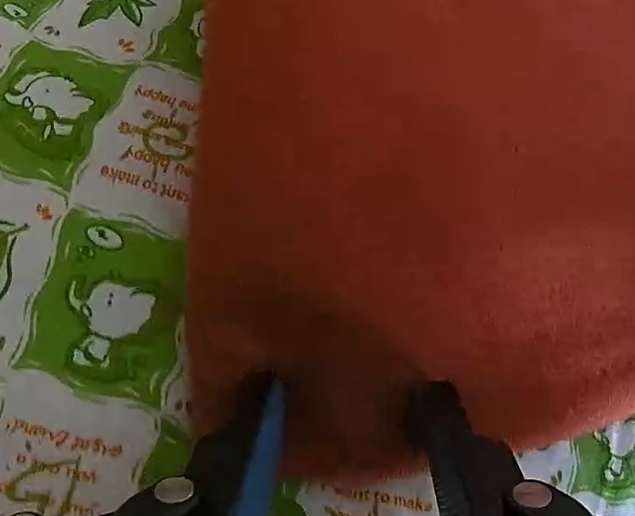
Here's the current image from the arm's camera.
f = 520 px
<question>Estimate depth: the green-and-white cartoon quilt seen at (x=26, y=217).</question>
<answer>About 124 mm.</answer>
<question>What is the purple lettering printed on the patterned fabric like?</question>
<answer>The lettering is orange and green, not purple.</answer>
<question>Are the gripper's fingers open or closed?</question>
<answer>The gripper's fingers are open, with a gap between them.</answer>
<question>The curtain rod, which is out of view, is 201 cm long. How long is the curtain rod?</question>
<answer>201 cm</answer>
<question>Please tell me the depth of the spot at (x=117, y=310) as seen from the camera.</question>
<answer>About 125 mm.</answer>
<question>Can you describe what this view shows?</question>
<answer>A piece of soft reddish-orange cloth lies on top of a green and white fabric printed with cartoon animals and orange lettering. Two dark gripper fingers reach in from the bottom of the view, over the lower edge of the cloth.</answer>
